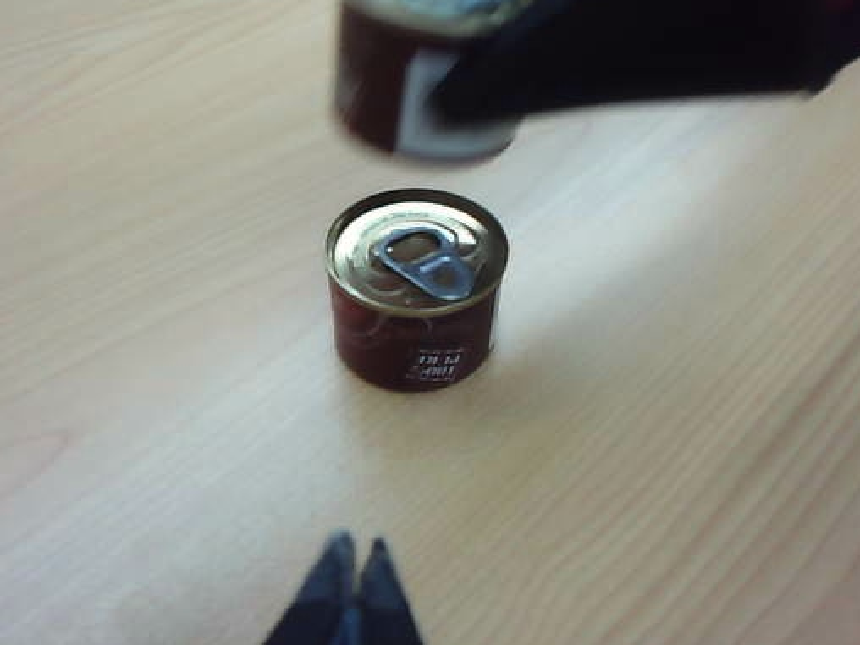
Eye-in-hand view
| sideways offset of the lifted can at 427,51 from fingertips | 0.7 centimeters right |
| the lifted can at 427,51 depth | 17.8 centimeters |
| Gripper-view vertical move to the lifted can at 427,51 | up |
